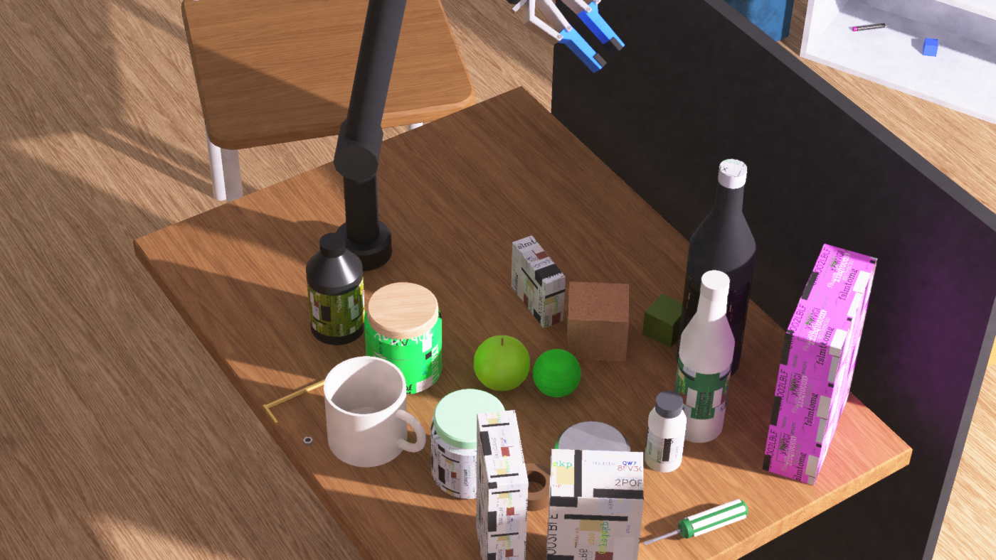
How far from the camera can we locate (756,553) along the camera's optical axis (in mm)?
2664

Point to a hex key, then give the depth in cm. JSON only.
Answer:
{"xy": [287, 398], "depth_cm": 215.4}

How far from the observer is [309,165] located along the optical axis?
3571mm

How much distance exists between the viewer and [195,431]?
3.07 metres

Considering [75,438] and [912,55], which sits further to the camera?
[912,55]

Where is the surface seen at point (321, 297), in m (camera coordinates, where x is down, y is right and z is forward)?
(0.021, -0.208, 2.171)

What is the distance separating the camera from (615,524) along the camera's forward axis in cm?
187.2

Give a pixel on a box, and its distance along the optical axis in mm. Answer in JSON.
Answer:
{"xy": [597, 320], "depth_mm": 2163}

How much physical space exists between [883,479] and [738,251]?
1.420 ft

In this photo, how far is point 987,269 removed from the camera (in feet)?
6.48

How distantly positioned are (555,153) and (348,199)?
1.173 feet

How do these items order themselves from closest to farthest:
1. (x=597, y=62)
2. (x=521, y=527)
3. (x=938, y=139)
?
(x=521, y=527), (x=597, y=62), (x=938, y=139)

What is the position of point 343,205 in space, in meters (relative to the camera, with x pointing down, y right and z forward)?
(-0.098, -0.202, 2.409)

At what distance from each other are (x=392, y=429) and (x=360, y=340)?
20.1 centimetres

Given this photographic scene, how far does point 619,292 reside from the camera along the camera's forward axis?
7.209 feet

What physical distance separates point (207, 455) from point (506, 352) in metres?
1.04

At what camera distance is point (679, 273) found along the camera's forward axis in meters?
2.32

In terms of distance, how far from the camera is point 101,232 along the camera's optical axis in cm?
342.5

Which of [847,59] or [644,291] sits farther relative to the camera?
[847,59]
